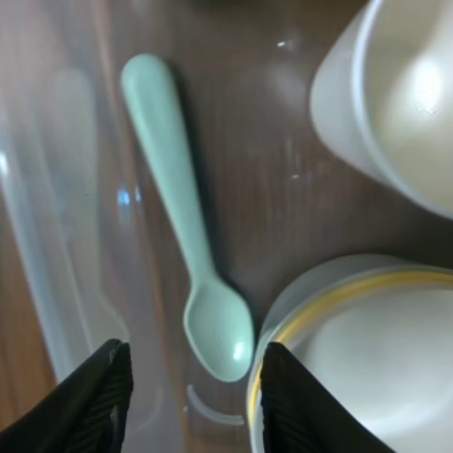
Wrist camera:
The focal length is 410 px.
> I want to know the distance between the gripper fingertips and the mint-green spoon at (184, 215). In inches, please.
roughly 4.2 in
